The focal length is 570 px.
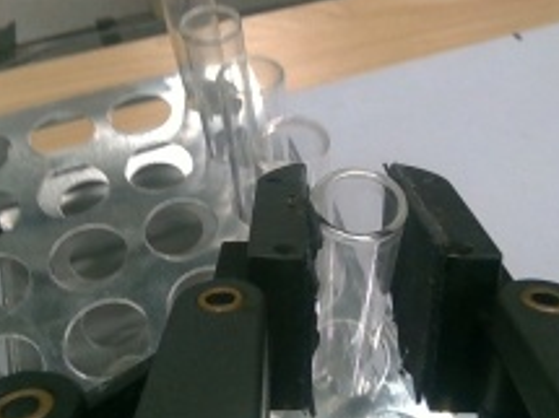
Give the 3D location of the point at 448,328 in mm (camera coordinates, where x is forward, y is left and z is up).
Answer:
(80, -24, -17)

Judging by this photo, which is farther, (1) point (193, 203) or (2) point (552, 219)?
(2) point (552, 219)

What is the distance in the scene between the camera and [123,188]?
15.4 centimetres

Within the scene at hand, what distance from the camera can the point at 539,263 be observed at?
0.225 metres

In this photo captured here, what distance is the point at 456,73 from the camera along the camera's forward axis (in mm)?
301

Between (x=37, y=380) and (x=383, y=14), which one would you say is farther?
(x=383, y=14)

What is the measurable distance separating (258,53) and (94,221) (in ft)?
0.735

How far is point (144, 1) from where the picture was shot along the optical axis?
62.78 inches

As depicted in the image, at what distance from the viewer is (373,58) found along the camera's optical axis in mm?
342

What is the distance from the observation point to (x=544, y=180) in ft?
0.830

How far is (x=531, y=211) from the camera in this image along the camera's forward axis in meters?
0.242

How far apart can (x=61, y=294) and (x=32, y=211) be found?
0.093ft

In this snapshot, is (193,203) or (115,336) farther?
(193,203)

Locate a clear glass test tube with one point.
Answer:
(357, 245)

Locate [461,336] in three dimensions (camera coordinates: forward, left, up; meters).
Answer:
(0.081, -0.026, -0.018)

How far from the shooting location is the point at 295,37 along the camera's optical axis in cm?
35.6

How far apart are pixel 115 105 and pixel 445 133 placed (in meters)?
0.163

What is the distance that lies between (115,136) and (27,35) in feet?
5.025

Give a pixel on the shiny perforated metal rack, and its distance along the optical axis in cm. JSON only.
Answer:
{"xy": [79, 271], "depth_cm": 13.8}
